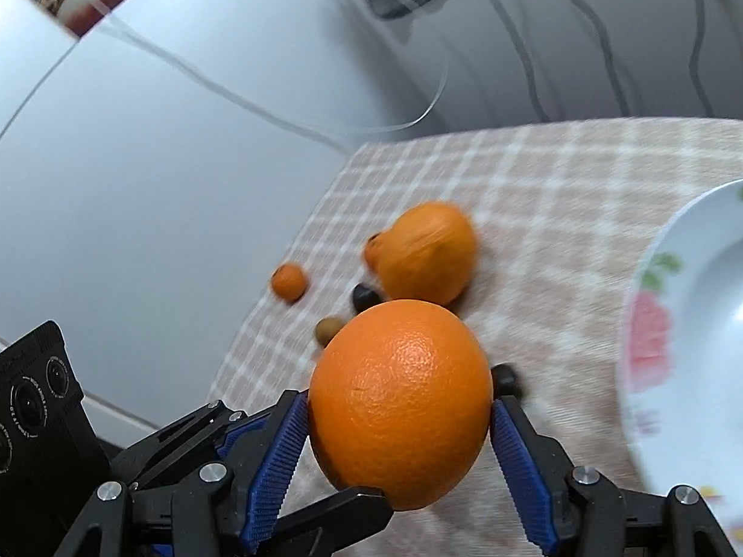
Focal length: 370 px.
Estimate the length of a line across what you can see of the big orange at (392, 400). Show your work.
Physical span ~ 5.9 cm
Opposite edges: (310, 381), (489, 424)
Span in the image = sqrt((489 - 310)**2 + (424 - 381)**2) = 184 px
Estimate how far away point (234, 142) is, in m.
0.382
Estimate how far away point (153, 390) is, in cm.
36.5
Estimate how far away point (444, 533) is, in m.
0.163
